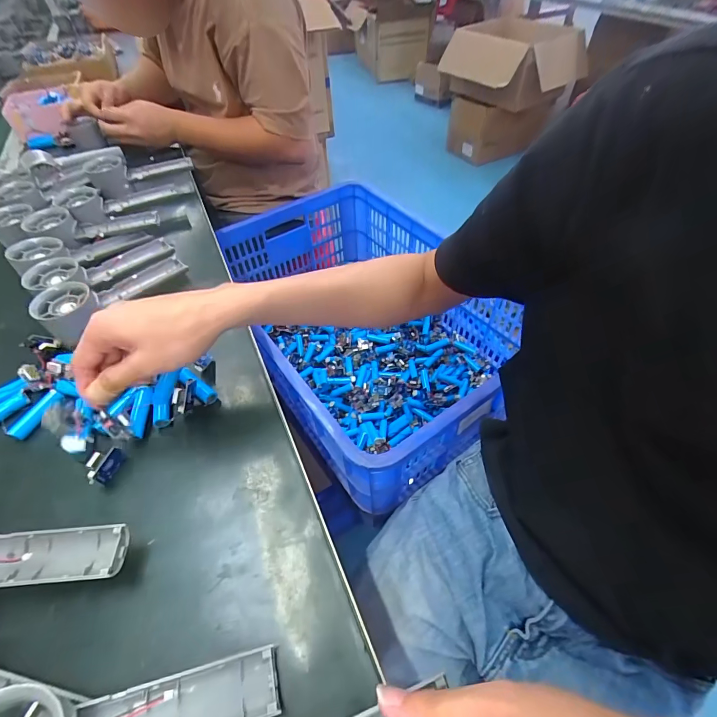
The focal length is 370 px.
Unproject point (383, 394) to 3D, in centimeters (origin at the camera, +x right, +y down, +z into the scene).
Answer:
(5.0, 7.2, 73.8)

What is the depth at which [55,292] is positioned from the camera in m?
0.39

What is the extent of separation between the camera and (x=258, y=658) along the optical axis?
0.23 meters

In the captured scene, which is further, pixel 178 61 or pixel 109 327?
pixel 178 61

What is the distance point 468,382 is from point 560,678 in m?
0.44

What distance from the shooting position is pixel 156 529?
309 mm

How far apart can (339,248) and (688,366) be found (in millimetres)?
776

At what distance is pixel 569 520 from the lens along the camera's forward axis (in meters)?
0.33

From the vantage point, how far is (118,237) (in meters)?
0.50

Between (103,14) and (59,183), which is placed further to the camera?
(103,14)

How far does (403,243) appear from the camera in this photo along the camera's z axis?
0.78 m

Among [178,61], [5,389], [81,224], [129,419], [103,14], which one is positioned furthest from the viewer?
[103,14]

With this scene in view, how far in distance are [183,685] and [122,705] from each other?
31 millimetres

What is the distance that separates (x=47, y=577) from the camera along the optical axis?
0.25 metres

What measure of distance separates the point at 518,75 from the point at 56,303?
2.00m

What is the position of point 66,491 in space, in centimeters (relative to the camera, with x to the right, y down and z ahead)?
(-25.6, 11.7, 32.4)

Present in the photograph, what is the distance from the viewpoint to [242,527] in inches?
11.78

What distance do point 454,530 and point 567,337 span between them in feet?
0.84

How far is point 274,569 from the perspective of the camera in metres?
0.28

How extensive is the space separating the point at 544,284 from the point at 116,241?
20.89 inches

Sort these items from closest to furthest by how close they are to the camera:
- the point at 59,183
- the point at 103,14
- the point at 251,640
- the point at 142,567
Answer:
the point at 251,640, the point at 142,567, the point at 59,183, the point at 103,14

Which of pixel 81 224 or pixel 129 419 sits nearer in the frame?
pixel 129 419

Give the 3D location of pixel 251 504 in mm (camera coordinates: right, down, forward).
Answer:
(-89, 121, 307)
